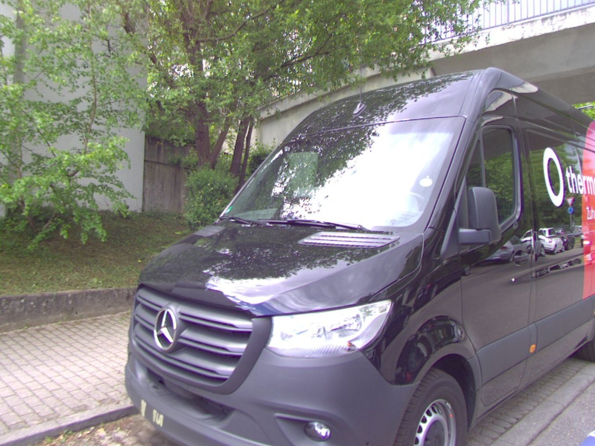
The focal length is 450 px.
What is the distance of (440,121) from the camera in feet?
9.97

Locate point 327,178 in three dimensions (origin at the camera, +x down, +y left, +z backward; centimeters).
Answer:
(-41, -28, -434)

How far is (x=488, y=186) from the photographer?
9.57 feet

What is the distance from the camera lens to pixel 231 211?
3557mm

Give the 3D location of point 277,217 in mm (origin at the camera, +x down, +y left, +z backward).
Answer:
(-34, 131, -2980)

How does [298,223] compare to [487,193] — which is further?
[298,223]

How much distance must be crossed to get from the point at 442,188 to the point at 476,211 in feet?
0.68

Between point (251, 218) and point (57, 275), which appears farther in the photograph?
point (57, 275)

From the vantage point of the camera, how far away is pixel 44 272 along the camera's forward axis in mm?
5854

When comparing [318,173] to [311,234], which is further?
[318,173]

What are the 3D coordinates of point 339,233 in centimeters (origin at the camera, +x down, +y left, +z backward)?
(5, -22, -250)

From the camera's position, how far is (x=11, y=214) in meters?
7.56

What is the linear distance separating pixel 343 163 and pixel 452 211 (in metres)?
2.13

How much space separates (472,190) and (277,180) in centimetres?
182

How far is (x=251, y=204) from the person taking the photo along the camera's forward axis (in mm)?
3445

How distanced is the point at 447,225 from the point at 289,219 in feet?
3.08

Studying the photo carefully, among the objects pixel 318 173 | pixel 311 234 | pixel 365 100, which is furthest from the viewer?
pixel 318 173

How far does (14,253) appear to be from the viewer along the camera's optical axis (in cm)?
613

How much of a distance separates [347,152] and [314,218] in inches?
74.8

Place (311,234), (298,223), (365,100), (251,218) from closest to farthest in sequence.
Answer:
(311,234) → (298,223) → (251,218) → (365,100)

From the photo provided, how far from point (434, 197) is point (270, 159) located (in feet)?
5.14

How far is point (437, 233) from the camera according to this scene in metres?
2.52

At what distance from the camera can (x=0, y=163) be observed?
238 inches
